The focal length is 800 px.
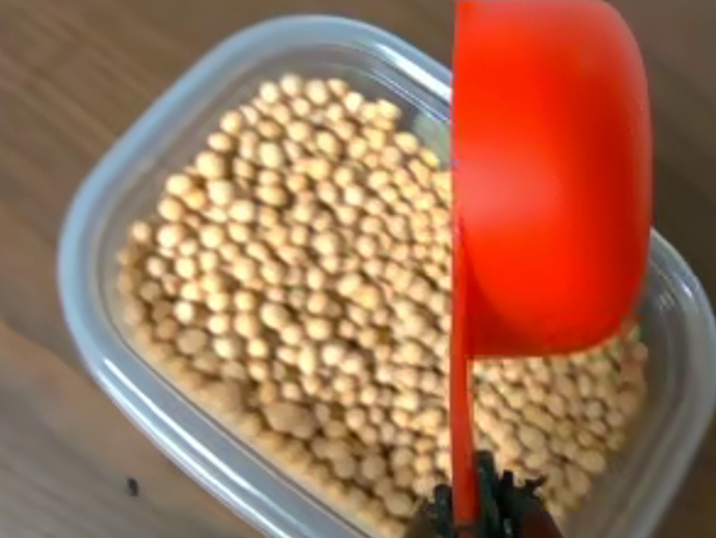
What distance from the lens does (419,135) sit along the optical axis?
230 mm

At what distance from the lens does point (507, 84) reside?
4.06 inches

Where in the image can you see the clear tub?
[103, 213]

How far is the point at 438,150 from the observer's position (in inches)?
9.05

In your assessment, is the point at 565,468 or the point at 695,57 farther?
the point at 695,57

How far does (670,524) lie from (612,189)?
8.21 inches

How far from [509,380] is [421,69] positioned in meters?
0.089

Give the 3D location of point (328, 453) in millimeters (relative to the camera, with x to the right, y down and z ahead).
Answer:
(-7, 49, 214)

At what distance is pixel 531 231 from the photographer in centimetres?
10.0

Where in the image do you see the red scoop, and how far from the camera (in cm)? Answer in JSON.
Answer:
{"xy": [543, 165], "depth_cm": 9.9}

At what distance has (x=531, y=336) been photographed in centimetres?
10.6

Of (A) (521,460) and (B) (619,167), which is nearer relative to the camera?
(B) (619,167)

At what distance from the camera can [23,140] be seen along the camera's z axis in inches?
10.84

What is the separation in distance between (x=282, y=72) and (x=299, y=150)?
0.069ft

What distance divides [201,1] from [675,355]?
0.207 metres

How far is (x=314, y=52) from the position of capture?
218mm

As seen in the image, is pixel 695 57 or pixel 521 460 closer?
pixel 521 460

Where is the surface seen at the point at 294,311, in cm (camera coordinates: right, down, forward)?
(-1.6, 1.2, 21.7)

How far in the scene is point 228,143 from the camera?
21.6 cm
